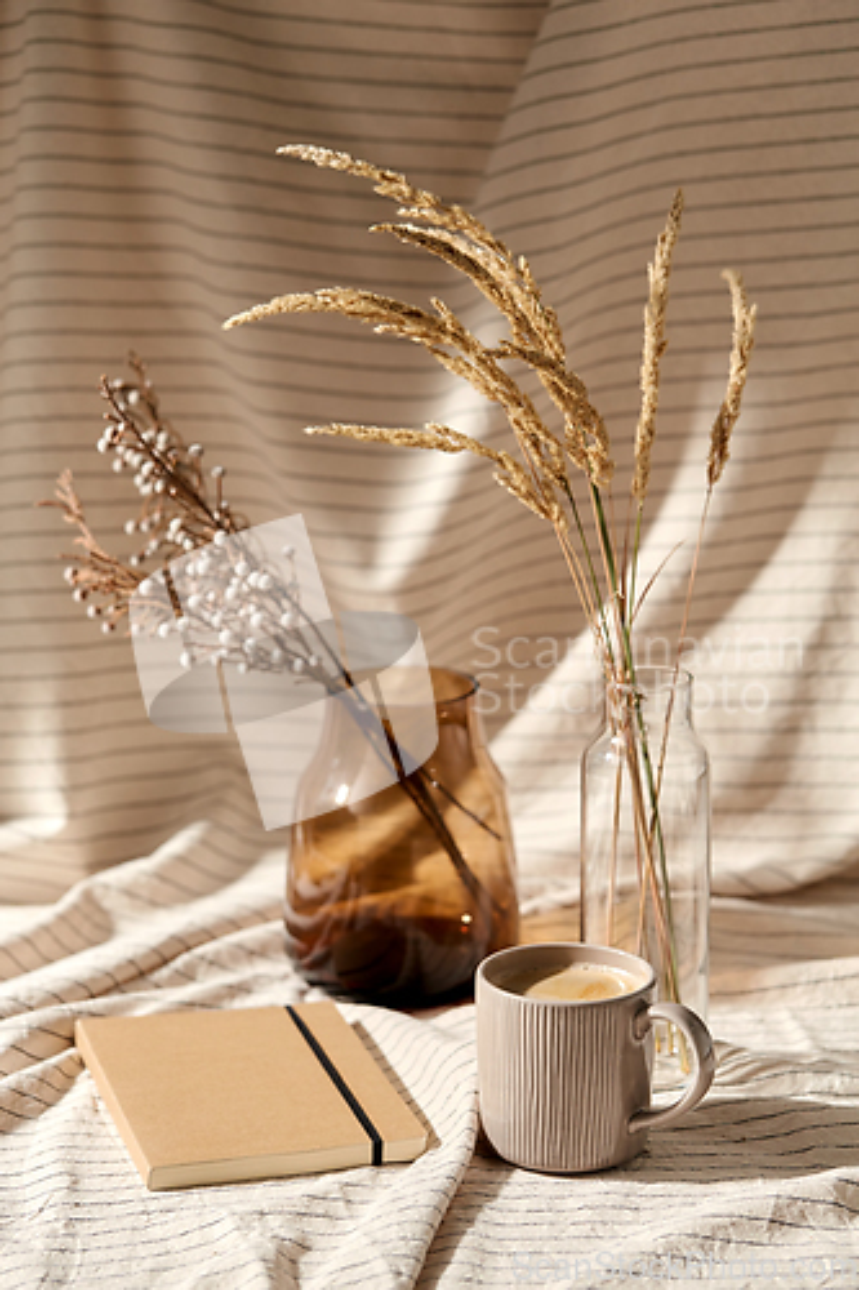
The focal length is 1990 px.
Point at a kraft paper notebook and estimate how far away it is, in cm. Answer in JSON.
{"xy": [246, 1095], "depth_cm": 97.9}
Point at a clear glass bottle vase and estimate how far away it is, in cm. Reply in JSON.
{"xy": [648, 834], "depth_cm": 99.0}
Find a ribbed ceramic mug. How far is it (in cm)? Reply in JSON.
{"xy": [573, 1061], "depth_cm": 88.8}
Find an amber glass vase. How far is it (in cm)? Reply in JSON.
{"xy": [403, 863], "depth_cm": 109.6}
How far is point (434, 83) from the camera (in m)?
1.372
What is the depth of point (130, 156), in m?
1.341
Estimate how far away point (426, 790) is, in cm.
110.3
